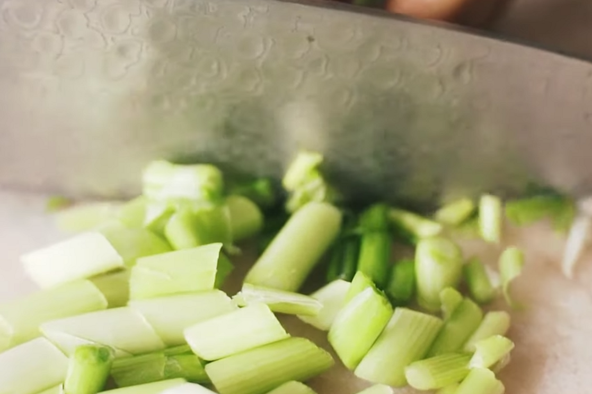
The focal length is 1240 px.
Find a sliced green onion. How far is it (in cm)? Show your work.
Position in the image: (267, 368)
Edges: (212, 382), (327, 354)
Size in pixels = √((327 - 212)² + (382 - 354)²) = 118 px
Physical size ≈ 2.2 cm
Distance = focal length × physical size / size in pixels = 1240 × 2.2 / 118 = 23.1 cm
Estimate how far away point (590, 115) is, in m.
0.259
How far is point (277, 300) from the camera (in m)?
0.235
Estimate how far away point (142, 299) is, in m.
0.242
